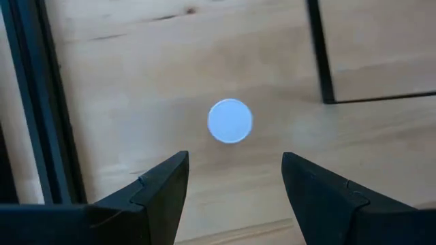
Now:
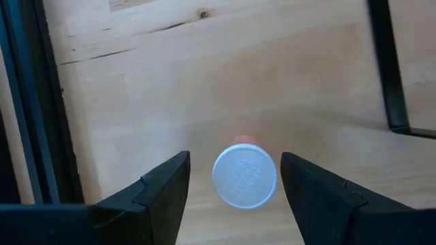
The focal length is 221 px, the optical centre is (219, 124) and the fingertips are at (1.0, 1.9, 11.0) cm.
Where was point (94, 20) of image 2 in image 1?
[94, 7]
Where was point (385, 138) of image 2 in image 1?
[322, 109]
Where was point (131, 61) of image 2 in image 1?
[127, 44]
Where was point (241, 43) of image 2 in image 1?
[219, 35]
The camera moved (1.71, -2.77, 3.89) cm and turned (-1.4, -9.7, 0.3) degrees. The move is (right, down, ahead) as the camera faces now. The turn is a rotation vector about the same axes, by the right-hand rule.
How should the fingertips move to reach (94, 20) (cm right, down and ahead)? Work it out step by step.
Same point in image 1: (94, 7)
Lens distortion: small
Corrected for the turn = (94, 7) rotated by (1.4, 9.7, -0.3) degrees = (138, 10)
Disparity in x = 138 − 94 = 44 px
Pixels from centre = 138 − 219 = -81 px
Depth = (focal length × move right − pixels from centre × move ahead) / disparity = (221 × 1.71 − (-81) × 3.89) / 44 = (377.91 − (-315.09)) / 44 = 693 / 44 = 15.8 cm
Right of the camera ≈ -9.1 cm
Down from the camera ≈ -7.6 cm
From the fingertips = (right, down, depth) − fingertips = (-9.1, -7.6, 15.8) − (1.0, 1.9, 11.0) = (-10.1, -9.5, 4.8) cm
Is that point where the fingertips would close? no
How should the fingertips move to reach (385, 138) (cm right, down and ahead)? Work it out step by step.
Same point in image 1: (322, 109)
Lens distortion: small
Corrected for the turn = (322, 109) rotated by (1.4, 9.7, -0.3) degrees = (372, 101)
Disparity in y = 101 − 138 = -37 px
Pixels from centre = 101 − 124 = -23 px
Depth = (focal length × move down − pixels from centre × move ahead) / disparity = (221 × (-2.77) − (-23) × 3.89) / (-37) = (-612.17 − (-89.47)) / (-37) = -522.7 / (-37) = 14.1 cm
Right of the camera = (x − centre x) × depth / focal length = (385 − 219) × 14.1 / 221 = 10.6 cm
Down from the camera = (y − centre y) × depth / focal length = (138 − 124) × 14.1 / 221 = 0.9 cm
From the fingertips = (right, down, depth) − fingertips = (10.6, 0.9, 14.1) − (1.0, 1.9, 11.0) = (9.6, -1.0, 3.1) cm
Is that point where the fingertips would close? no
